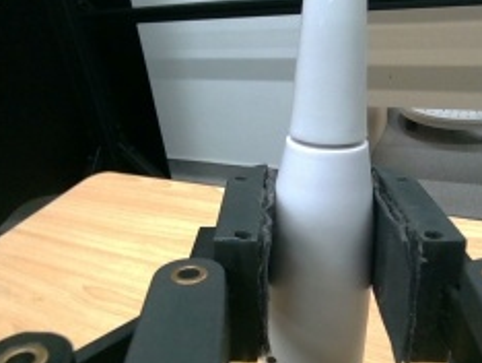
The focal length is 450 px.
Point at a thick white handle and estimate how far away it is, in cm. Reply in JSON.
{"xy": [318, 238], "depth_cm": 9.1}
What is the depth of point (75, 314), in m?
0.36
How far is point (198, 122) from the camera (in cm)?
163.6
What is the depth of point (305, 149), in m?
0.09
